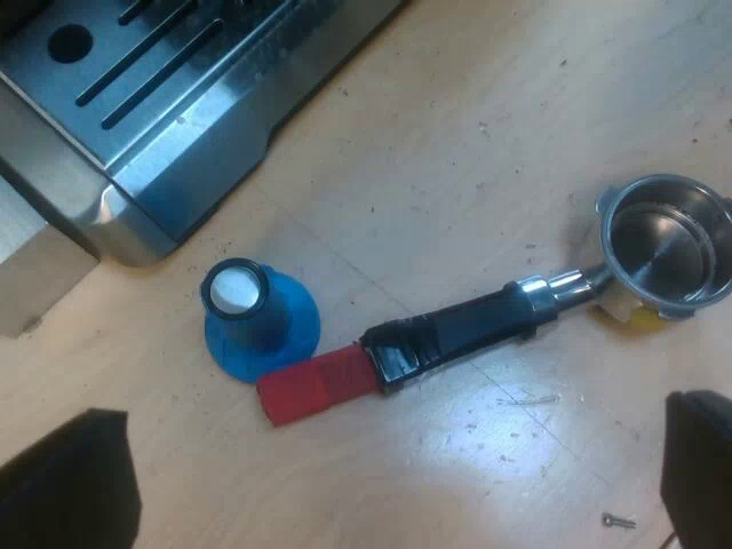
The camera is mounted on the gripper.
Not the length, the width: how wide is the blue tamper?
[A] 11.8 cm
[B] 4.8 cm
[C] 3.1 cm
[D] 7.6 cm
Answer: B
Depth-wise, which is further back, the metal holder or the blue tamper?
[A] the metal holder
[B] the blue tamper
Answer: A
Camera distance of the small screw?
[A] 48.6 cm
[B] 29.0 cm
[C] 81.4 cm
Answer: B
